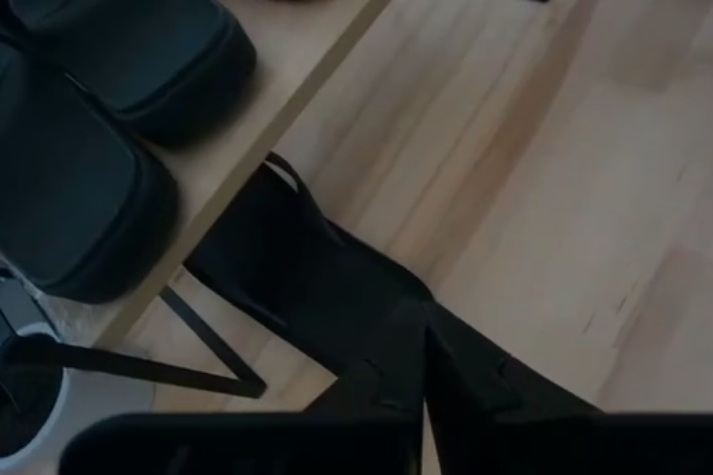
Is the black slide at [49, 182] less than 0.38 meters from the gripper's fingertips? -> Yes.
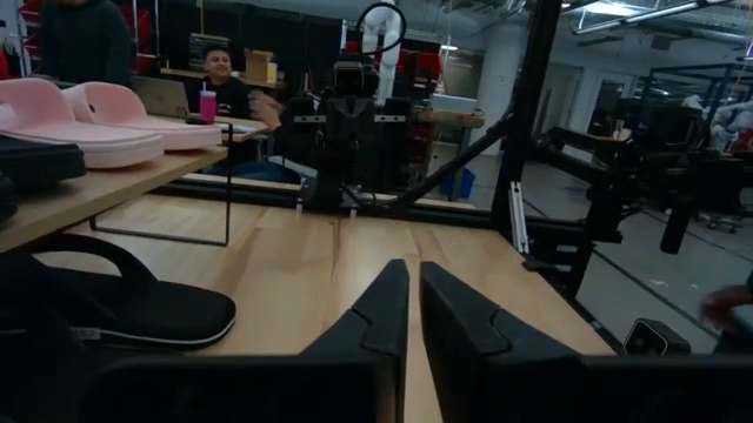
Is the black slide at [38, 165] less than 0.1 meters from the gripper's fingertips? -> No.
